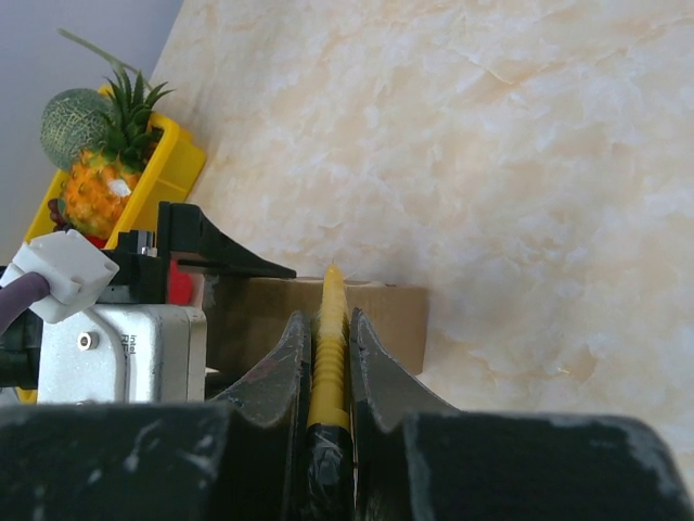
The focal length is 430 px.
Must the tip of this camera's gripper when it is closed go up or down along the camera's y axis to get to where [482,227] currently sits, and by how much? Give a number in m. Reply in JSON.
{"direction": "up", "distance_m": 0.046}

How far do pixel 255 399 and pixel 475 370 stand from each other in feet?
0.733

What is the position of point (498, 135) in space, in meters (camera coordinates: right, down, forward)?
(0.109, -0.093, 0.305)

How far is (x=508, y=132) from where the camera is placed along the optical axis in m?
0.301

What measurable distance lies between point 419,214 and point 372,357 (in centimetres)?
23.7

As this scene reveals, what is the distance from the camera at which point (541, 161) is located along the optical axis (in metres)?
0.282

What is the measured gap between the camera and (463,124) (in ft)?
1.059

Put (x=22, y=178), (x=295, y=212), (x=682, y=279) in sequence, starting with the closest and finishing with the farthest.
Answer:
(x=682, y=279)
(x=295, y=212)
(x=22, y=178)

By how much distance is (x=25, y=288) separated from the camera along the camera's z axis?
105mm

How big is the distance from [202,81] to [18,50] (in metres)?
0.259

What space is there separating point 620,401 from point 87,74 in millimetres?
771

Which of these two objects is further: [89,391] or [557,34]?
[557,34]

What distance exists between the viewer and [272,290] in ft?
0.787

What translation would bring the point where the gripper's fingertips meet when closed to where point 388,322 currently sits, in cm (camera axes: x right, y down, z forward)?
(2.8, 1.4, 9.9)

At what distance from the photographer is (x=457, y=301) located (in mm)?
292

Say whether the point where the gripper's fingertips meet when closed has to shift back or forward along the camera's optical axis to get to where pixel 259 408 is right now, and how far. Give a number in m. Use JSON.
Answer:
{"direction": "back", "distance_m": 0.076}

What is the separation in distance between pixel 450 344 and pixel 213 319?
157 millimetres

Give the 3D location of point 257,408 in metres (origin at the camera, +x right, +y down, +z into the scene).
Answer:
(-0.015, 0.025, 0.073)

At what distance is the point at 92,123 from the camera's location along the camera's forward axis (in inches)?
19.74

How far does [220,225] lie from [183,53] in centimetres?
32.3

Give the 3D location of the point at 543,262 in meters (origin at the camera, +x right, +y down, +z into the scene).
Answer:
(0.124, -0.001, 0.266)

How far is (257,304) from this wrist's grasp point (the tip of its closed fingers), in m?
0.108

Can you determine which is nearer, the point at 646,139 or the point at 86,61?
the point at 646,139

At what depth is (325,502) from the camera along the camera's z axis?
7.7 centimetres

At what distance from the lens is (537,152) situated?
0.286 m

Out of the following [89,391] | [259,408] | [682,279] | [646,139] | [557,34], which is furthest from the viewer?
[557,34]

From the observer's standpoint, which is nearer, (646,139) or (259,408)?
(259,408)
